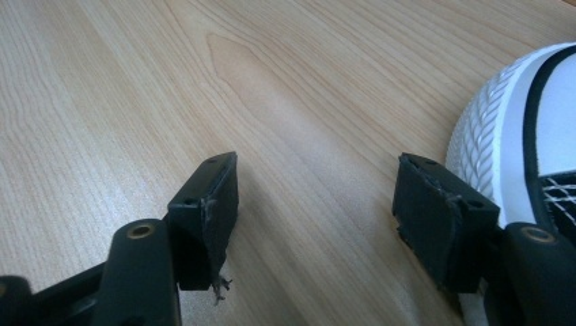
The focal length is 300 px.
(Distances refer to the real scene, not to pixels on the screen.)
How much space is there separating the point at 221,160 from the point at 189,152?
1.47 inches

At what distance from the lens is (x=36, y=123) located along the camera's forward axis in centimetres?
12.9

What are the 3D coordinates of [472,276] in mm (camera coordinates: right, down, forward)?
(41, 25, 65)

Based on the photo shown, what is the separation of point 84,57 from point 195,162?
0.090m

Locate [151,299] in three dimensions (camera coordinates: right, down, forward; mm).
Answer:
(-22, 22, 48)

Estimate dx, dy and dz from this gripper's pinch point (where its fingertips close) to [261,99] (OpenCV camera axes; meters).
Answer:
(-0.021, -0.035, 0.023)

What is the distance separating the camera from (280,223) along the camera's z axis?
107mm

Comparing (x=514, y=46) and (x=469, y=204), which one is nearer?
(x=469, y=204)

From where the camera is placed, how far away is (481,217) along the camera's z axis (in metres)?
0.060

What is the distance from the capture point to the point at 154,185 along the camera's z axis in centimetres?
11.5

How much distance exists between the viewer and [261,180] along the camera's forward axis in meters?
0.115

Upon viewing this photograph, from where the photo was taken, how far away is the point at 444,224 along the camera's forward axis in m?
0.066

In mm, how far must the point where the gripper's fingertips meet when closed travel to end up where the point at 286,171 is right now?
11

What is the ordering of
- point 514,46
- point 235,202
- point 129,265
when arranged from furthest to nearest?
point 514,46
point 235,202
point 129,265

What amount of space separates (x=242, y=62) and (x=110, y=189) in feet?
0.273

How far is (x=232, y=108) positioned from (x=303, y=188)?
0.050 meters

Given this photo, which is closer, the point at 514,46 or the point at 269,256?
the point at 269,256

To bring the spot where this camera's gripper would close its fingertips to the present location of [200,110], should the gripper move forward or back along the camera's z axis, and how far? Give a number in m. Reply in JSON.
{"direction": "forward", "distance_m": 0.020}

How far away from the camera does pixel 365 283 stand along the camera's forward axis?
97 millimetres

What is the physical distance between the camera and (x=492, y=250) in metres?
0.060

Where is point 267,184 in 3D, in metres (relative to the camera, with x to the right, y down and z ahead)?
(-0.008, 0.008, 0.115)

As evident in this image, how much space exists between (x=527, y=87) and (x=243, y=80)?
108 millimetres

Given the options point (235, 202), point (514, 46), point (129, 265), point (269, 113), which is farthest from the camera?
point (514, 46)

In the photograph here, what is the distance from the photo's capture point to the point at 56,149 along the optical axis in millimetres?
123

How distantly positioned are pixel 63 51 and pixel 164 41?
0.170 ft

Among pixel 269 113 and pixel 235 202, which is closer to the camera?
pixel 235 202

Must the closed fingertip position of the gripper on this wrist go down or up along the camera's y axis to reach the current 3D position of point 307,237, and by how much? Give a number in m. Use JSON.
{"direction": "down", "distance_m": 0.020}
